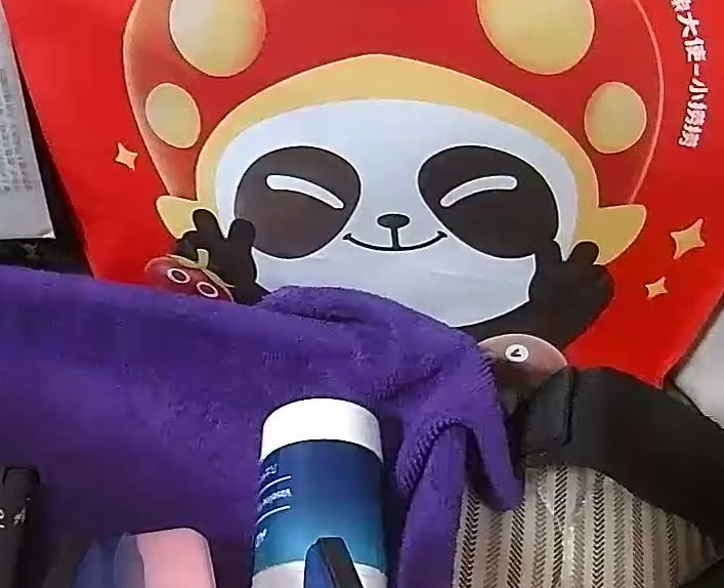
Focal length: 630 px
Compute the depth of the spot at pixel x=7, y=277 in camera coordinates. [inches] 7.9 inches
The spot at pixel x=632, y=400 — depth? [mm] 198 millimeters
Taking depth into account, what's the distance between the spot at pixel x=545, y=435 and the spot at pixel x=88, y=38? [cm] 18.1 centimeters
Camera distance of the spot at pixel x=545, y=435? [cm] 19.3 centimeters
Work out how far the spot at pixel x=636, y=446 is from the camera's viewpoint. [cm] 19.5 centimeters
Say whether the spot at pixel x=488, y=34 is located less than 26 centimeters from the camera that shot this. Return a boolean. true
